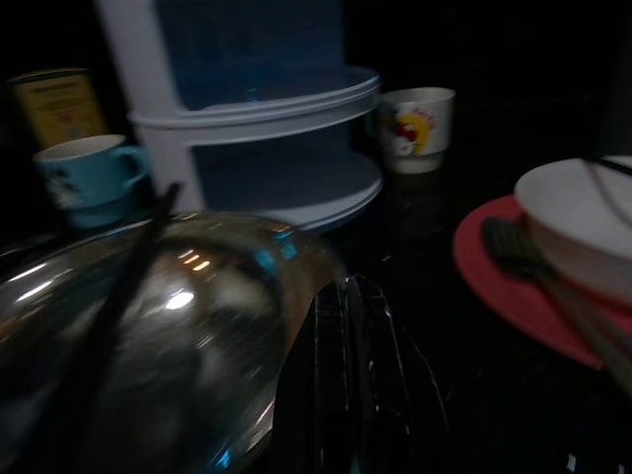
What distance separates the spot at (78, 207) from the camera? -> ~0.405 m
Which one's nearer, the spot at (303, 434) or the spot at (407, 144)? -> The spot at (303, 434)
the depth at the spot at (366, 329)? -> ~0.080 m
Along the viewing direction, how far away is the spot at (95, 248)? -> ~0.230 m
Which is further off, the spot at (503, 292) or the spot at (422, 177)? -> The spot at (422, 177)
How far are the spot at (407, 144) and the spot at (303, 434) from each other? -> ~0.411 m
